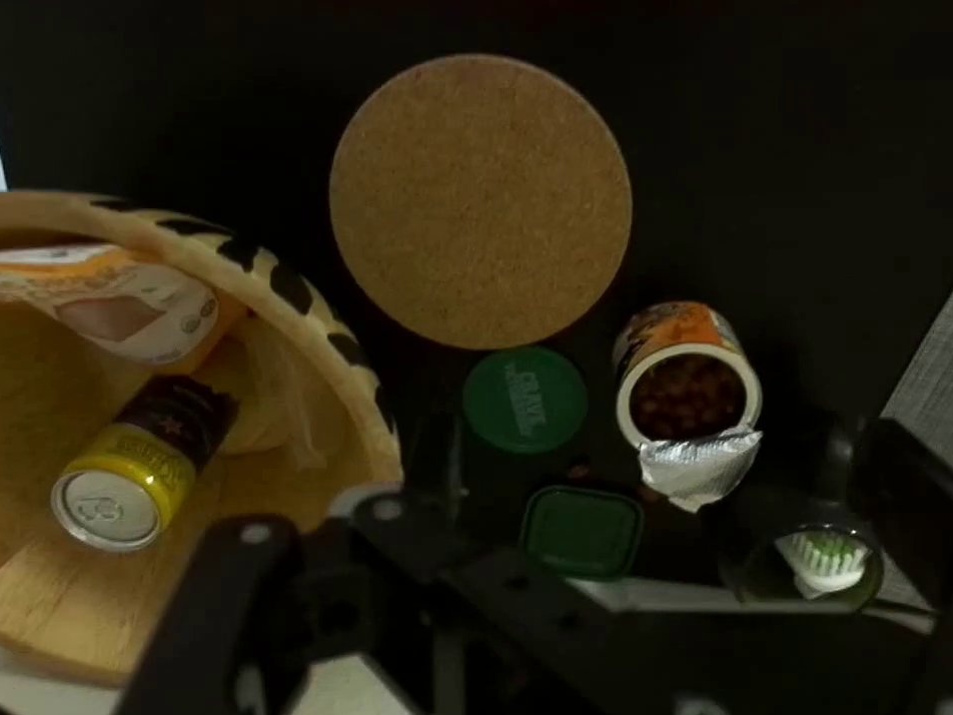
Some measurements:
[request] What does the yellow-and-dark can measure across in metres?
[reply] ~0.06 m.
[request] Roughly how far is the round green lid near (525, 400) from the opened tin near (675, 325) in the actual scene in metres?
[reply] ~0.12 m.
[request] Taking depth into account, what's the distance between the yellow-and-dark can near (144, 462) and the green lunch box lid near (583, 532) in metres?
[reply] ~0.32 m.
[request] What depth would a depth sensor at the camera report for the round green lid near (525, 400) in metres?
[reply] ~0.51 m.
